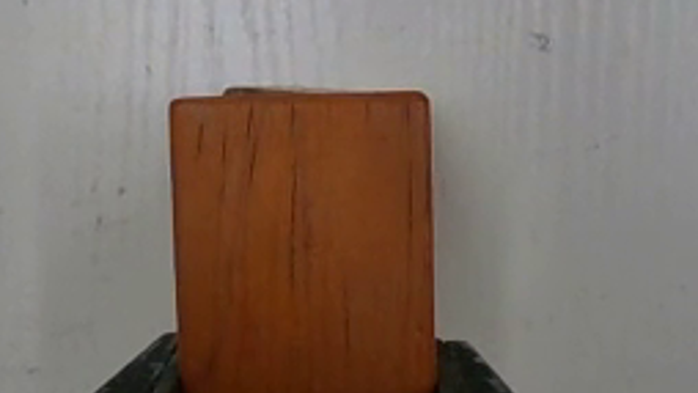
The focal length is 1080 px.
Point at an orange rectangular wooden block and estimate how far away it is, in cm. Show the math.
Location: (300, 188)
Edge pixels: (179, 350), (431, 344)
Apparent size = √((431 - 179)² + (350 - 344)²) = 252 px
Physical size ≈ 2.9 cm
Depth = focal length · physical size / apparent size = 1080 · 2.9 / 252 = 12.4 cm
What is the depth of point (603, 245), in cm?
21.1
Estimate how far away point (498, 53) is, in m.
0.207
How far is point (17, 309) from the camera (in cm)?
21.8
